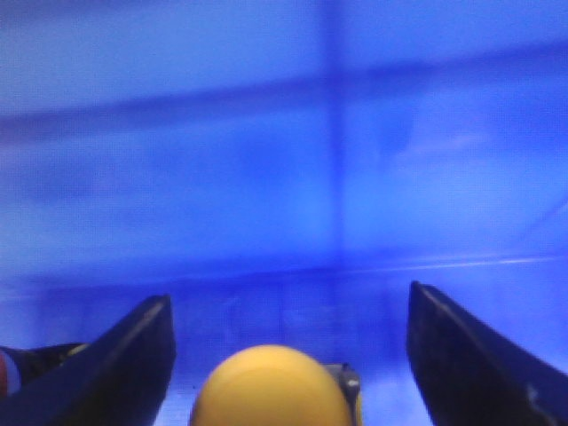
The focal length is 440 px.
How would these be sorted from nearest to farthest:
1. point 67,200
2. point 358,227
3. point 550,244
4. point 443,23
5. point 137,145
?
point 443,23 < point 137,145 < point 67,200 < point 358,227 < point 550,244

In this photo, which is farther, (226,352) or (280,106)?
(226,352)

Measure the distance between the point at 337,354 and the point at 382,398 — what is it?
0.92 inches

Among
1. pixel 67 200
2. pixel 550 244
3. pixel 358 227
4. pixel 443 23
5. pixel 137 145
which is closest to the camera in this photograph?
pixel 443 23

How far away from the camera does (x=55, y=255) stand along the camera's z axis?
0.152m

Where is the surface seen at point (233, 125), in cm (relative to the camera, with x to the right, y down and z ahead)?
(-1.0, -1.6, 8.9)

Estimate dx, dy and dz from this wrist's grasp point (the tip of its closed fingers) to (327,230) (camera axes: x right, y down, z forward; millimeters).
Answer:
(12, -23, 30)

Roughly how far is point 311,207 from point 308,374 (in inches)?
1.80

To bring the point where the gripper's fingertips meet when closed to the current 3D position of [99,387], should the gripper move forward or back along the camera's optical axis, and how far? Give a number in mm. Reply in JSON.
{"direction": "back", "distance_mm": 41}

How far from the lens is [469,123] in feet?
0.309

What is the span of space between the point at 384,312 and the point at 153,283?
0.332 feet

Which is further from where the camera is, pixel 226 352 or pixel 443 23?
pixel 226 352

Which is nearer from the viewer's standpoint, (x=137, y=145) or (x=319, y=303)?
(x=137, y=145)

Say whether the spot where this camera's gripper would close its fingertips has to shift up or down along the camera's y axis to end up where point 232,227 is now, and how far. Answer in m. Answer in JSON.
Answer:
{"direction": "up", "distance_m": 0.024}

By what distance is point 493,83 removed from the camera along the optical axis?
8.3 cm

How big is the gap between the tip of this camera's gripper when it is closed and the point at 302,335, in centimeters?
7.4

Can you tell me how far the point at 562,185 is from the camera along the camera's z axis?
4.90 inches

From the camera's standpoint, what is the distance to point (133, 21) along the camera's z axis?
64mm

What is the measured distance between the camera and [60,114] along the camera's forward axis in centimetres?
8.2

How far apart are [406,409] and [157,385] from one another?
0.111 m

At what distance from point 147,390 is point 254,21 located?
0.079 m

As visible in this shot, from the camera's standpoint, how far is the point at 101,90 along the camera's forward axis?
0.252 ft

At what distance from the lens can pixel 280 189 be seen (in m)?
0.116

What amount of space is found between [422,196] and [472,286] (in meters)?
0.083

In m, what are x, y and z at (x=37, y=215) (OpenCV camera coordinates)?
(-0.067, 0.003, 0.121)

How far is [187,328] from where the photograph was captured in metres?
0.192

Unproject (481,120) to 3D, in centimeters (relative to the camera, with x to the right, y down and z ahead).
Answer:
(4.2, -1.8, 9.3)
